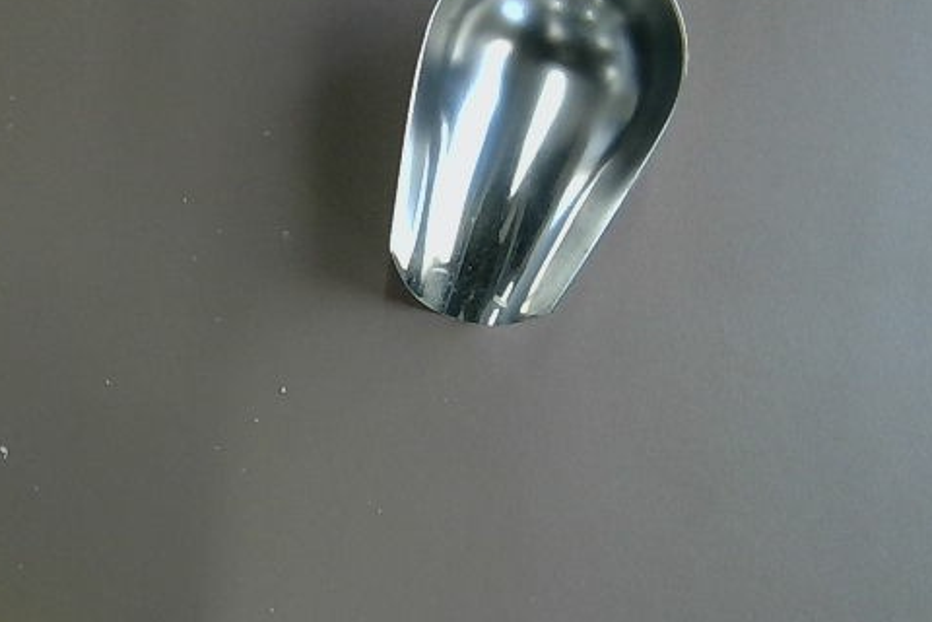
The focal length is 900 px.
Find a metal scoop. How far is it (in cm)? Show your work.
Position in the image: (556, 51)
Endpoints: (422, 55), (660, 135)
Apparent size = √((660 - 422)² + (135 - 55)²) = 251 px
Actual size ≈ 9.4 cm
Depth = focal length × actual size / apparent size = 900 × 9.4 / 251 = 33.7 cm
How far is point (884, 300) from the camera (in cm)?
36.7
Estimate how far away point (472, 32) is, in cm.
34.3
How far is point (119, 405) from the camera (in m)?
0.360
